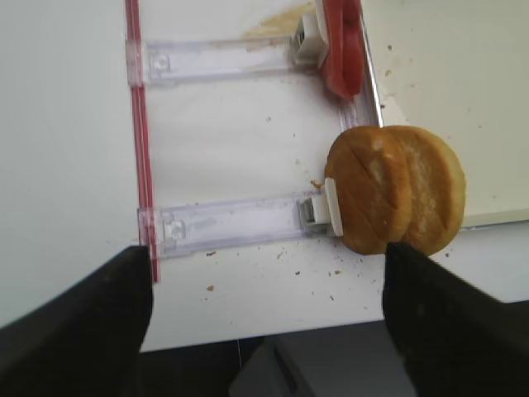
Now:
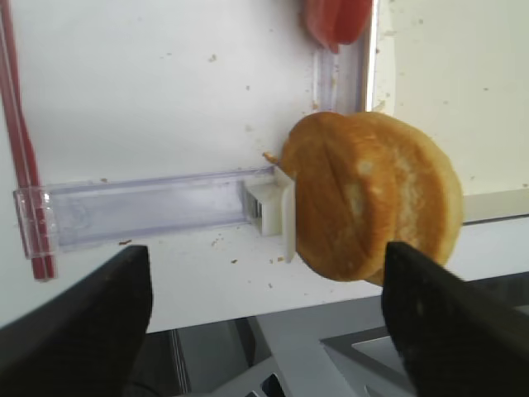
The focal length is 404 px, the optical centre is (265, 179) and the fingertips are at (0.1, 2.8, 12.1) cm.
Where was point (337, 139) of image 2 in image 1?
[357, 137]
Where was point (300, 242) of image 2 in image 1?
[348, 234]
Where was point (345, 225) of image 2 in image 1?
[374, 193]
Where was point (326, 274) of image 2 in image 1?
[371, 248]
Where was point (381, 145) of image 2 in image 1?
[388, 133]
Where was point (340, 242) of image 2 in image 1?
[374, 210]
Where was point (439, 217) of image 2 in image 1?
[444, 174]
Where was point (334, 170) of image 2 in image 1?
[359, 159]
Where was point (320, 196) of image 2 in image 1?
[354, 184]
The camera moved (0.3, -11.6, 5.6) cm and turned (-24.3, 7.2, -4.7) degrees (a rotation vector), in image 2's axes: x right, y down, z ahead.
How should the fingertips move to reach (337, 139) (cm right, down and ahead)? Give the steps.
Same point in image 1: (357, 137)
Lens distortion: small
Without the rotation = (357, 137) rotated by (24.3, -7.2, 4.7) degrees = (325, -46)
Shift in y = -46 − 139 = -185 px
Pixels from centre = -46 − 179 = -225 px
Depth = (focal length × move down − pixels from centre × move ahead) ÷ shift = (404 × (-11.6) − (-225) × 5.6) ÷ (-185) = (-4686.4 − (-1260)) ÷ (-185) = -3426.4 ÷ (-185) = 18.5 cm
Right of the camera = (x − centre x) × depth ÷ focal length = (337 − 265) × 18.5 ÷ 404 = 3.3 cm
Down from the camera = (y − centre y) × depth ÷ focal length = (139 − 179) × 18.5 ÷ 404 = -1.8 cm
Offset = (right, down, depth) − fingertips = (3.3, -1.8, 18.5) − (0.1, 2.8, 12.1) = (3.2, -4.6, 6.4) cm
Between the fingers? no
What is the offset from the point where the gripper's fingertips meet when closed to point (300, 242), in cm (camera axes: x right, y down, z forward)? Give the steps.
Same point in image 1: (348, 234)
Lens distortion: small
Without the rotation = (348, 234) rotated by (24.3, -7.2, 4.7) degrees = (300, 64)
Shift in y = 64 − 242 = -178 px
Pixels from centre = 64 − 179 = -115 px
Depth = (focal length × move down − pixels from centre × move ahead) ÷ shift = (404 × (-11.6) − (-115) × 5.6) ÷ (-178) = (-4686.4 − (-644)) ÷ (-178) = -4042.4 ÷ (-178) = 22.7 cm
Right of the camera = (x − centre x) × depth ÷ focal length = (300 − 265) × 22.7 ÷ 404 = 2.0 cm
Down from the camera = (y − centre y) × depth ÷ focal length = (242 − 179) × 22.7 ÷ 404 = 3.5 cm
Offset = (right, down, depth) − fingertips = (2.0, 3.5, 22.7) − (0.1, 2.8, 12.1) = (1.9, 0.7, 10.6) cm
Between the fingers? no
